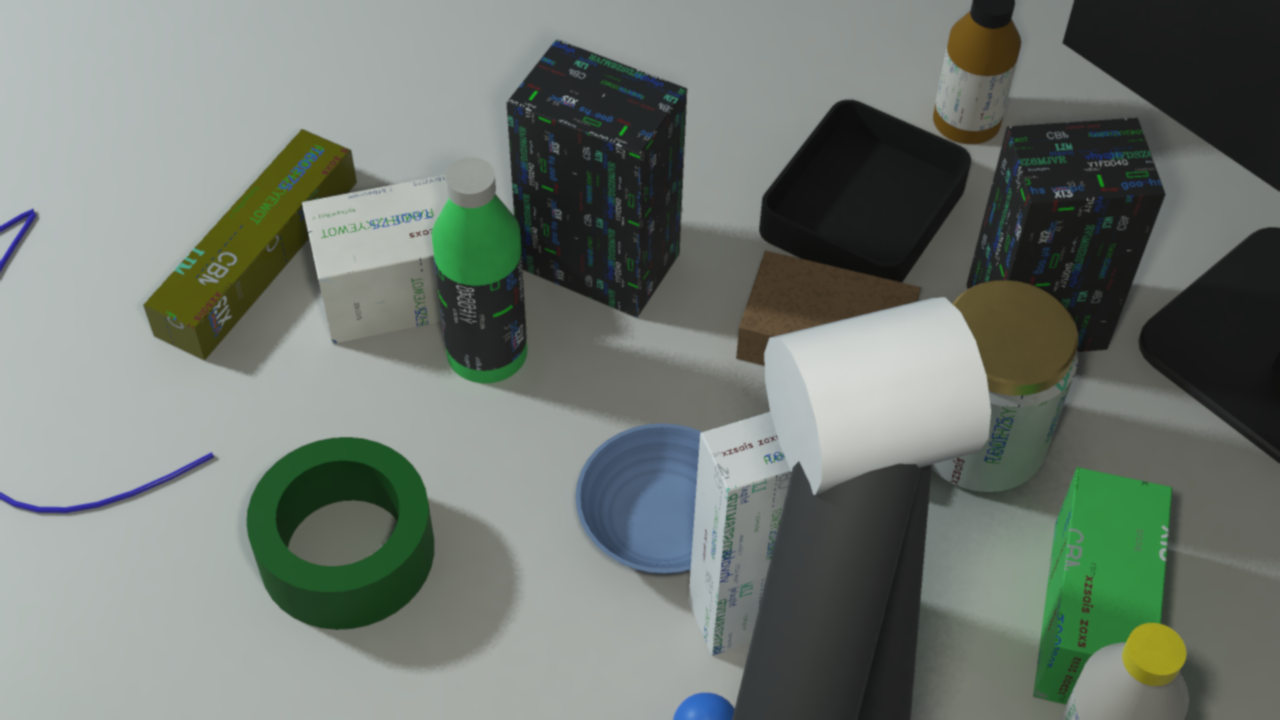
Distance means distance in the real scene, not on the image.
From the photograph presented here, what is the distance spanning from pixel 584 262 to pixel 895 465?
1.883 ft

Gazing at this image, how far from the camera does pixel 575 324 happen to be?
1.251 metres

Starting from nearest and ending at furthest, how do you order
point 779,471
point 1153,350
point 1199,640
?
1. point 779,471
2. point 1199,640
3. point 1153,350

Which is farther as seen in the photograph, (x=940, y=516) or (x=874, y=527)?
(x=940, y=516)

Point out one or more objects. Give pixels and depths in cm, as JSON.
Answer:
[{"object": "jar", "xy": [1018, 380], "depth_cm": 107.6}]

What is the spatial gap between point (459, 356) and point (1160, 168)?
55.0 cm

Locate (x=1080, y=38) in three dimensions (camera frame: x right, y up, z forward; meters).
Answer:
(0.302, 0.221, 1.228)

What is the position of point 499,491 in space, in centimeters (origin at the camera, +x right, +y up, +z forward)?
(-9.2, -8.6, 117.0)

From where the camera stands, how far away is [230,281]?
1.223 metres

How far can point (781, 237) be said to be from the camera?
1.284 meters

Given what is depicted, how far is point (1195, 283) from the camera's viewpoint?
1.267m

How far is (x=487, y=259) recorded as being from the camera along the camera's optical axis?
111.8cm

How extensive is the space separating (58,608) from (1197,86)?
2.629 feet

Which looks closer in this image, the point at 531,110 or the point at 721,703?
the point at 721,703

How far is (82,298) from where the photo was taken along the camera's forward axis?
4.132 ft

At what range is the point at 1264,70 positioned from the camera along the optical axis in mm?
1119

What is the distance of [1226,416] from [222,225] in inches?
27.57

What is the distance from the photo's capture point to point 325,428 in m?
1.197
